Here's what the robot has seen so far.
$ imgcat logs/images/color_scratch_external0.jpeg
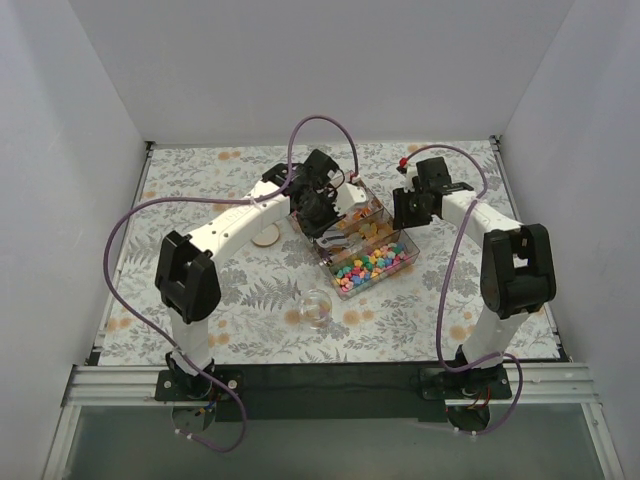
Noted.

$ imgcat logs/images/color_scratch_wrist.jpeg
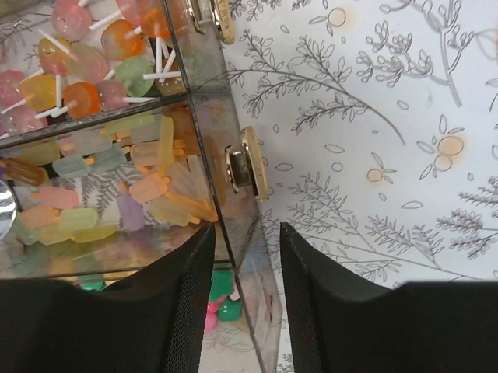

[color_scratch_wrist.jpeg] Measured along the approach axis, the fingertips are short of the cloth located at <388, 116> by 0.060 metres.
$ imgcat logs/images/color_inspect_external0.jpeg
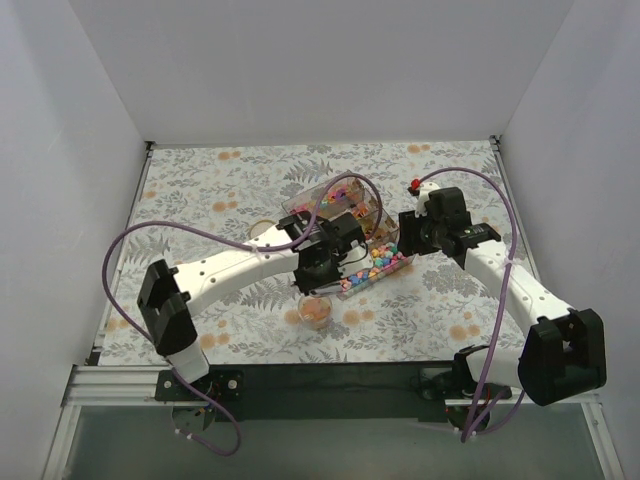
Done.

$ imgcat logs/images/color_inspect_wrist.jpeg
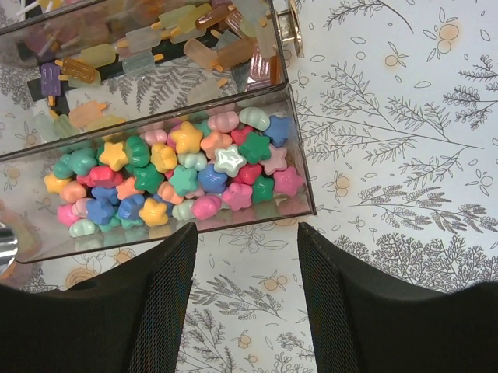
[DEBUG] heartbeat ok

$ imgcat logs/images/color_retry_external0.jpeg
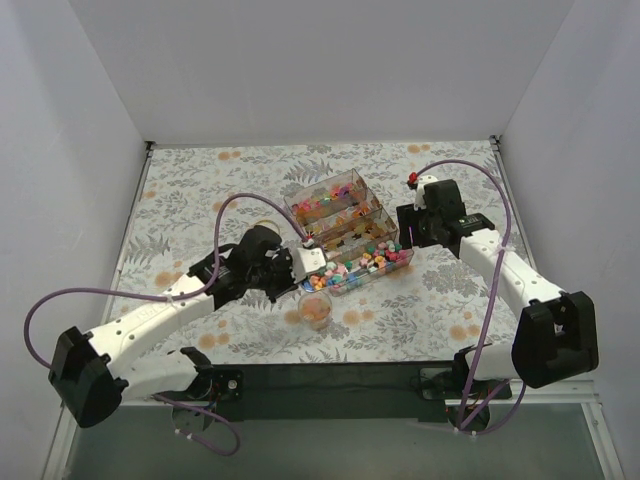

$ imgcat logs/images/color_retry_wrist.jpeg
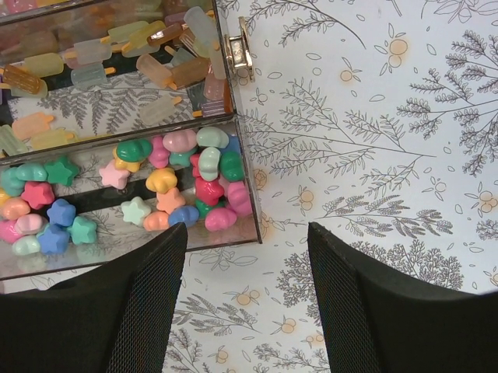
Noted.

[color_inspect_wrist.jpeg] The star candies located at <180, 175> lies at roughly 0.230 metres from the camera.
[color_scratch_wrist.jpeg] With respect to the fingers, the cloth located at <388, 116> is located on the right.
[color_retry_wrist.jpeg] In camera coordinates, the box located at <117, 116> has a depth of 0.244 metres.
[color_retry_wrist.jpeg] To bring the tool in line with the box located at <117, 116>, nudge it left.
